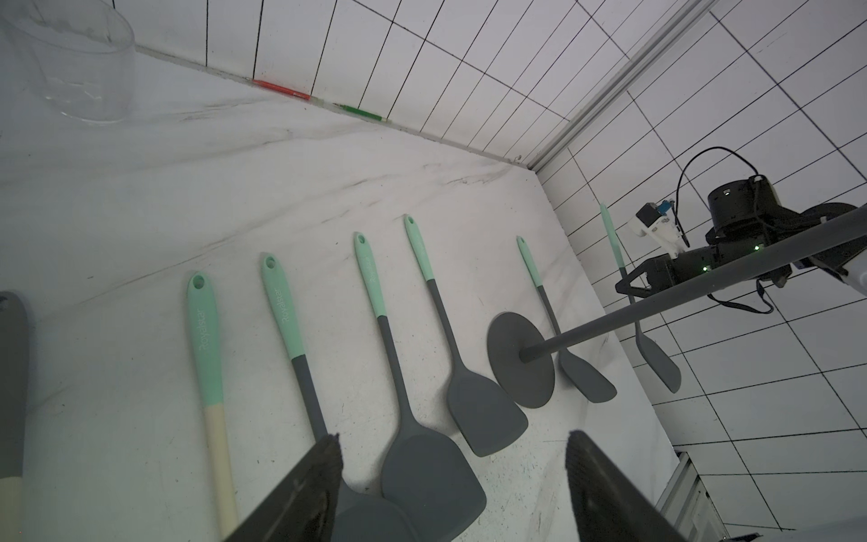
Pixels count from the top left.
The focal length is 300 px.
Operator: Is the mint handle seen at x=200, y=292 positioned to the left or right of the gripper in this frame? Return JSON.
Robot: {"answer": "left"}
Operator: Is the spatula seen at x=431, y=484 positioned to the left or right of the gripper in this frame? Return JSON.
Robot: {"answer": "left"}
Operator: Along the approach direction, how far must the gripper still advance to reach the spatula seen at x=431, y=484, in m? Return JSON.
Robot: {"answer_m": 0.114}
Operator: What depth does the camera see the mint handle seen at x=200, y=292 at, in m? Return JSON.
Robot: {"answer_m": 0.263}
